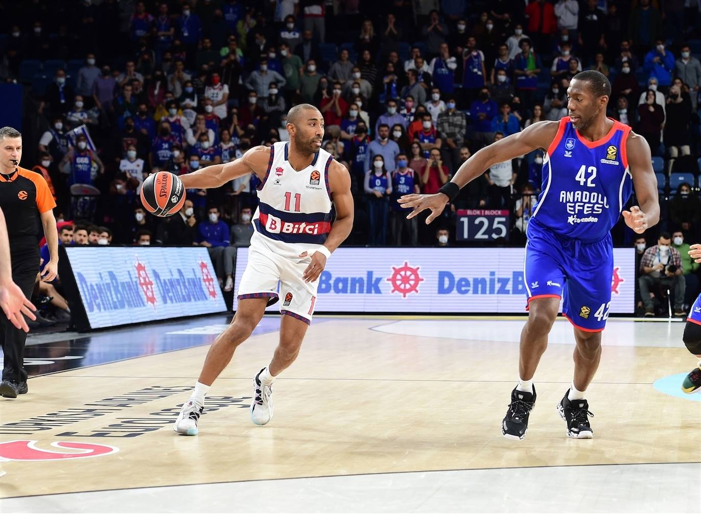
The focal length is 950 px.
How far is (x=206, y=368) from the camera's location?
6.53 meters

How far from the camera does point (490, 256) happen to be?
17297 mm

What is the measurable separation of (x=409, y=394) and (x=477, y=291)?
9249 millimetres

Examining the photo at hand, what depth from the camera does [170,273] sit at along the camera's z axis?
16.2 m

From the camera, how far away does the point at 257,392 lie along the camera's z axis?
22.4ft

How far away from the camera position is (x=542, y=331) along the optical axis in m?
6.07

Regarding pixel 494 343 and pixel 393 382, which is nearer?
pixel 393 382

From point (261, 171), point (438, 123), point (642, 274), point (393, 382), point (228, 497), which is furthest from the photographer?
point (438, 123)

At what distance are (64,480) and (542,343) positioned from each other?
3.03 metres

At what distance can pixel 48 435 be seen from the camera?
626 centimetres

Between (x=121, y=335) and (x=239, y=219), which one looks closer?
(x=121, y=335)

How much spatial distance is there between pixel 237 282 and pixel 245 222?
1822mm

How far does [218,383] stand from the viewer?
351 inches

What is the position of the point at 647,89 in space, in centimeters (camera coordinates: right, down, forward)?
(637, -360, 2036)

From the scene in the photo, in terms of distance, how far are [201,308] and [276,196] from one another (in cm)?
1066

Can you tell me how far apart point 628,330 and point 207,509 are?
11.4 m

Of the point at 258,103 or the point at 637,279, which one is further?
the point at 258,103

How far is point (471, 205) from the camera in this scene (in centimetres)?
1884

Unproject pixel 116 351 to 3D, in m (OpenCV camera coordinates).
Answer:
(-2.89, 1.16, 11.68)

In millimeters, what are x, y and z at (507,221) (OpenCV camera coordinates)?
(2976, -671, 17938)

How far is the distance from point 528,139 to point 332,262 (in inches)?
456

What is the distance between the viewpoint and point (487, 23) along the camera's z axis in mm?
22312

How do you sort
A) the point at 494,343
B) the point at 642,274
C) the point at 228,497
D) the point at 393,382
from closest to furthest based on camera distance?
the point at 228,497, the point at 393,382, the point at 494,343, the point at 642,274
